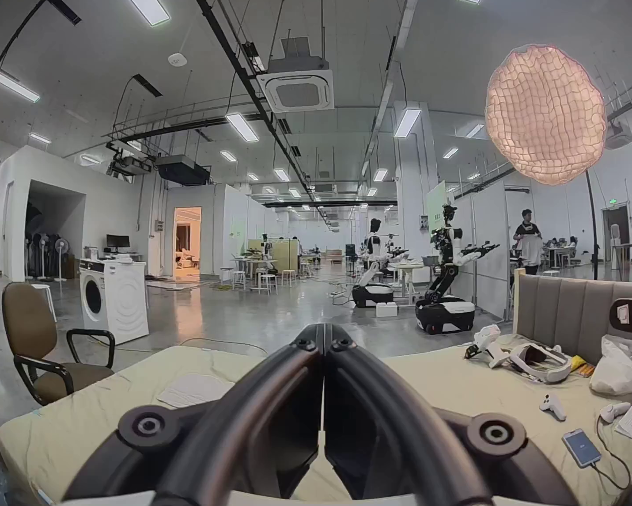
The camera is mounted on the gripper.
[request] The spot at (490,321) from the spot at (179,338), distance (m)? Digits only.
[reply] 3.82
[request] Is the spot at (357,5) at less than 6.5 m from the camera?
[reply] Yes.
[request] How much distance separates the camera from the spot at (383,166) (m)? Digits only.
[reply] 7.49
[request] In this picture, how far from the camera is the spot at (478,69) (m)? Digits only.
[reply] 3.94
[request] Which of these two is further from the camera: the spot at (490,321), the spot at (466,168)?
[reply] spot at (466,168)
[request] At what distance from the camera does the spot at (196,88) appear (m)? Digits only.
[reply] 5.12
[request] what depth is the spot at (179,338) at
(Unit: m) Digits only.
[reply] 2.55
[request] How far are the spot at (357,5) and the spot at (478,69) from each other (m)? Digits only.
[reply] 3.38
